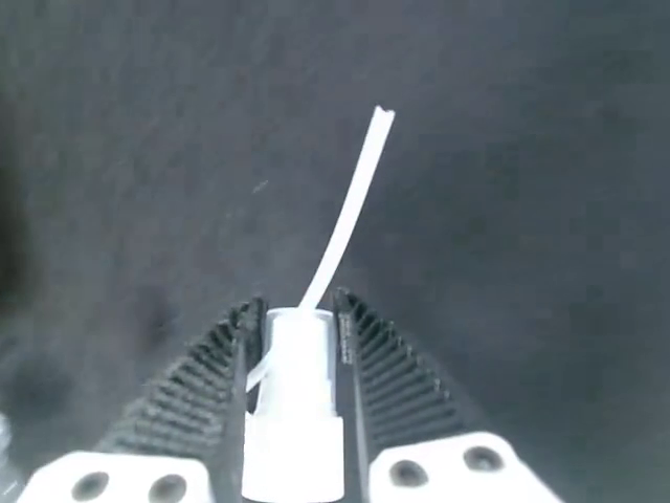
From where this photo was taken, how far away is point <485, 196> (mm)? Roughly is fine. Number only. 164
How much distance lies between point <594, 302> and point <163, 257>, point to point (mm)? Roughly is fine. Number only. 152
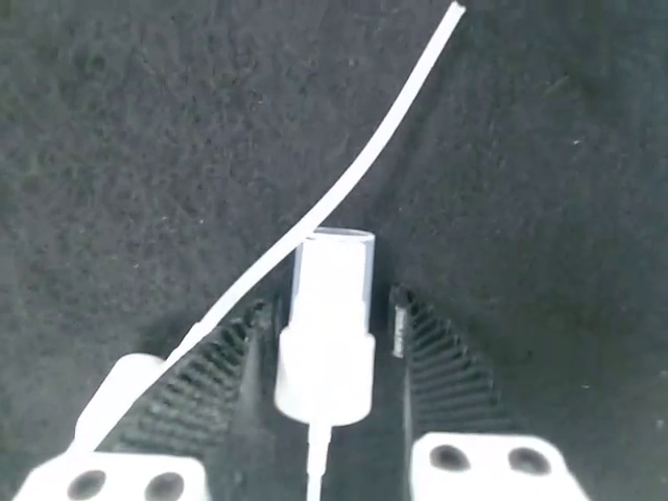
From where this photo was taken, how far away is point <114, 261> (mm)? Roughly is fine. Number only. 104
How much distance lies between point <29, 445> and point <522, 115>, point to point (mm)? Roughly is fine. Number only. 136
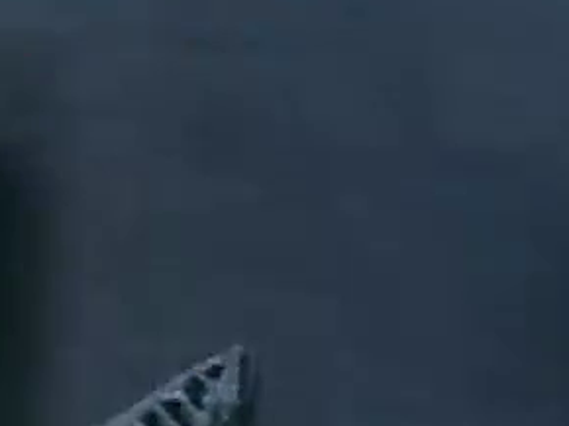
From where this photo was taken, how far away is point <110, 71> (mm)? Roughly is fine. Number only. 268
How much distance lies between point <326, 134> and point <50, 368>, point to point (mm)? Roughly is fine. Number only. 102
